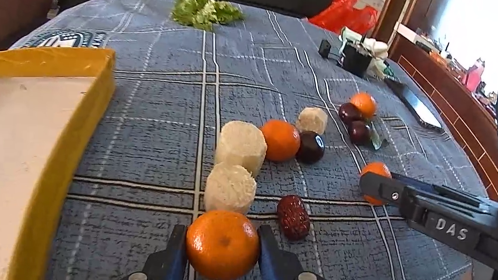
width of the red date seen at (293, 217)?
(1) 2.0 cm (2) 3.6 cm
1

Which one's nearer, the orange seen at (223, 245) or the red date seen at (293, 217)?
(1) the orange (2) the red date
1

In this picture, how far from the camera is the yellow box seen at (25, 155)?
(1) 7.4 cm (2) 14.8 cm
2

